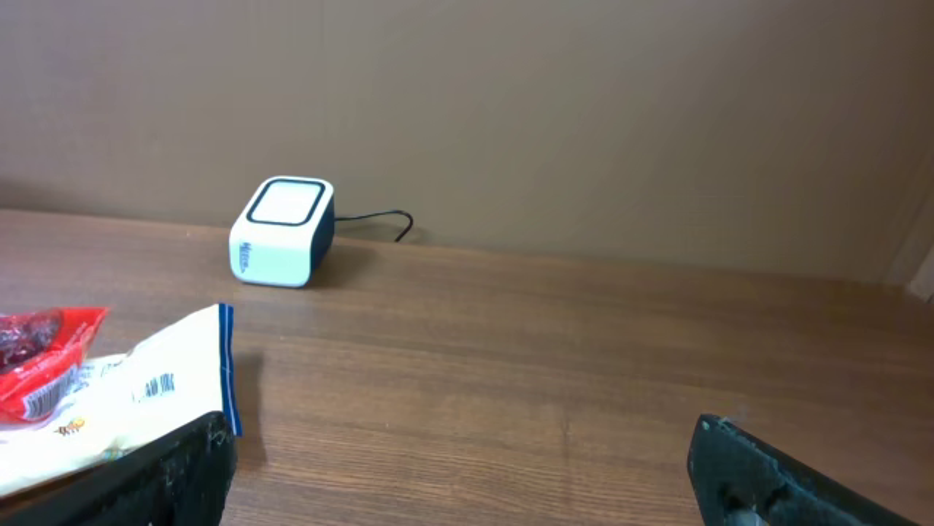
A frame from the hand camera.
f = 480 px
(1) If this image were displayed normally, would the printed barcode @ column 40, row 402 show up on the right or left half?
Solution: left
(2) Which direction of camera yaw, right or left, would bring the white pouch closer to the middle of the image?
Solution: left
